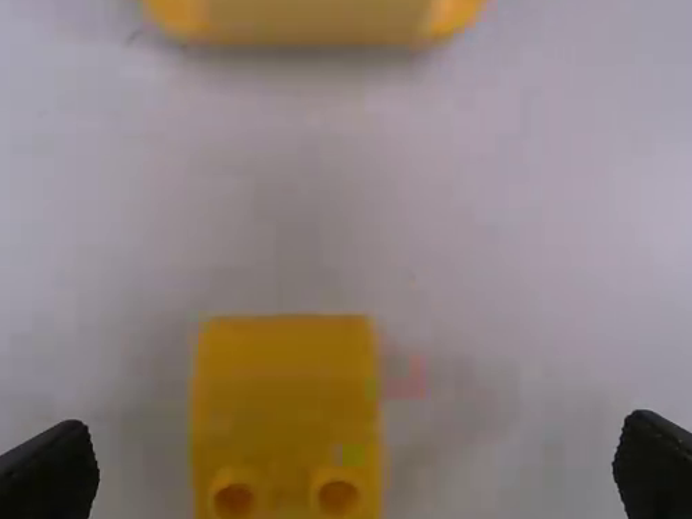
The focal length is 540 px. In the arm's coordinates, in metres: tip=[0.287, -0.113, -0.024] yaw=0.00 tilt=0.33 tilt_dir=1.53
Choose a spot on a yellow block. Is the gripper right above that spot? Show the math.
Yellow block: pixel (290, 396)
Where the gripper would land: (357, 446)
Offset right in the image ≈ -0.011 m
Offset up in the image ≈ 0.013 m
Image right, in the arm's axes = (cos(yaw), sin(yaw)) = (cos(0.00), sin(0.00)) = (1.000, 0.000)
Image up, in the arm's axes = (-sin(yaw), cos(yaw)) = (0.000, 1.000)
Move = offset right · image right + offset up · image up = -0.011 · (1.000, 0.000) + 0.013 · (0.000, 1.000) = (-0.011, 0.013) m
Goal = tip + move = (0.287, -0.113) + (-0.011, 0.013) = (0.276, -0.100) m
Distance to move = √((-0.011)² + 0.013²) = 0.017 m
Lined up (within 0.02 m)? 0.017 < 0.02, so yes
